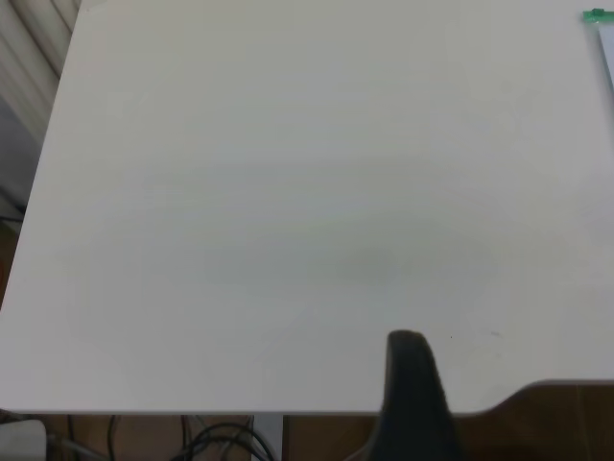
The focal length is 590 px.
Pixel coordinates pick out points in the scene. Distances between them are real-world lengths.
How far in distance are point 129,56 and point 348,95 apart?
245 mm

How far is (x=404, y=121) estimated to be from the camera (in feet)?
1.886

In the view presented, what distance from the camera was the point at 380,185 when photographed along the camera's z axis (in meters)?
0.544

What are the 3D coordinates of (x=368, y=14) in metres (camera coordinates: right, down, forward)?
(0.060, -0.242, 0.642)

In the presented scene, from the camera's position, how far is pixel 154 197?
1.835 feet

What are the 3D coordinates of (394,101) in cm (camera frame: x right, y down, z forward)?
(8.1, -13.6, 58.7)

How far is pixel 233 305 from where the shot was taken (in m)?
0.503

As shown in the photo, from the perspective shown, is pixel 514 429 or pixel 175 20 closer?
pixel 175 20

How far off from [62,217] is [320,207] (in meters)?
0.243

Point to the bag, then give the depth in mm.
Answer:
[597,15], 612 mm

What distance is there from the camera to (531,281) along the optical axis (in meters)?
0.491

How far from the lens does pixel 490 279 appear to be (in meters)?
0.494

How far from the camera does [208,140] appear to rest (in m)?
0.584

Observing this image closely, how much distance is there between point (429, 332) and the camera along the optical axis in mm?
478

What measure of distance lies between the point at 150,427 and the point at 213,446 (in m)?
0.148

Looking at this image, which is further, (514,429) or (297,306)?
(514,429)

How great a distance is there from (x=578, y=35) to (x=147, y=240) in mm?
475
